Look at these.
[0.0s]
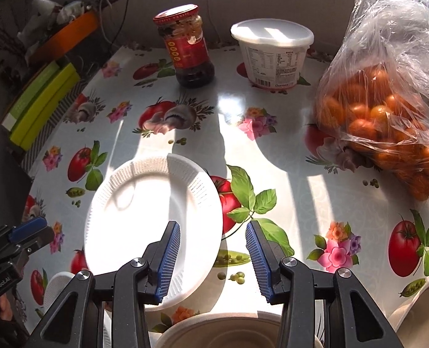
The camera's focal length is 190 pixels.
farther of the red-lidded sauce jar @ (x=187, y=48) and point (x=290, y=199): the red-lidded sauce jar @ (x=187, y=48)
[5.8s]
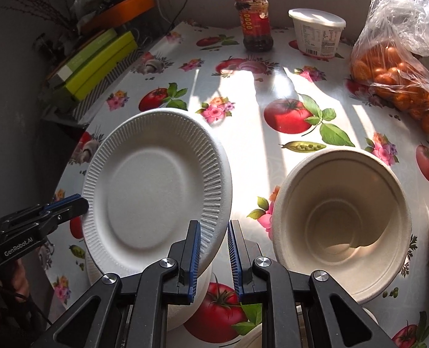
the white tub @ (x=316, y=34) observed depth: 0.240 meters
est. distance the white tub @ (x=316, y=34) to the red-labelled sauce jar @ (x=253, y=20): 0.122 meters
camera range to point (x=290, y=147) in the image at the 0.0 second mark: 0.206 meters
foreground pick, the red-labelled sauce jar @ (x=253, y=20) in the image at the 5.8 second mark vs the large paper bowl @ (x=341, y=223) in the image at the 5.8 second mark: the large paper bowl
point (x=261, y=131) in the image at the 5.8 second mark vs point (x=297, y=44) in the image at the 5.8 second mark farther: point (x=297, y=44) in the image at the 5.8 second mark
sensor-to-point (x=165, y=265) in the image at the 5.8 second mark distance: 0.076 meters
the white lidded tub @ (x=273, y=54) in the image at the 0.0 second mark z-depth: 0.196 meters
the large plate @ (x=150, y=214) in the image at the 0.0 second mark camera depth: 0.199 meters
